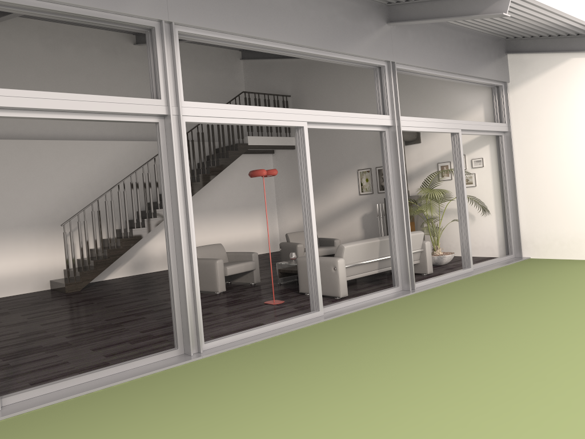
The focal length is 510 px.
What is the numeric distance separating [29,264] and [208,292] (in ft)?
14.0

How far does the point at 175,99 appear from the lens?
4.68 m

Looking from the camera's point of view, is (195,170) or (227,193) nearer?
(195,170)

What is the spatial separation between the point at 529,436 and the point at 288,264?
5.97 meters

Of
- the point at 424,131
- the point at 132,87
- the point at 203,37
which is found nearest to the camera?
the point at 203,37

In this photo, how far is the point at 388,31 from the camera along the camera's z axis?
670 cm

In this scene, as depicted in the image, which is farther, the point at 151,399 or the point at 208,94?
the point at 208,94

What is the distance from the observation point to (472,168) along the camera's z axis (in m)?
9.46

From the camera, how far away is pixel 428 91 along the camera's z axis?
10.1 m

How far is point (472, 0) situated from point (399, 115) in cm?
163

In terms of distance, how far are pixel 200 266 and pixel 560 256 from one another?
232 inches

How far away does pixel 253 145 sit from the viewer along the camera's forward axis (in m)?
12.4

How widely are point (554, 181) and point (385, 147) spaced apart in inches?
137

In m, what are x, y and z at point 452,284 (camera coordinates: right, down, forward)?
(2.20, 1.17, 6.97)

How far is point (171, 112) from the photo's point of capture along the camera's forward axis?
459 cm

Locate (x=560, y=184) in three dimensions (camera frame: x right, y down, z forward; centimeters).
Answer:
(439, -25, 830)

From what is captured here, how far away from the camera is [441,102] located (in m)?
9.87

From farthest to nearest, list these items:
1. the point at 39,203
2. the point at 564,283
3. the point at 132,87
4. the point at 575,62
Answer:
1. the point at 132,87
2. the point at 39,203
3. the point at 575,62
4. the point at 564,283

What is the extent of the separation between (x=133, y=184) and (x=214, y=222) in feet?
7.45

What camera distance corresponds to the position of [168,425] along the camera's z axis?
3.18m

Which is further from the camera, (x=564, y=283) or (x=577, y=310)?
(x=564, y=283)

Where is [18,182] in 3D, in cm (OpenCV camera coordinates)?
(-534, -35, 988)

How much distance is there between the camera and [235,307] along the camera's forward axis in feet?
22.0
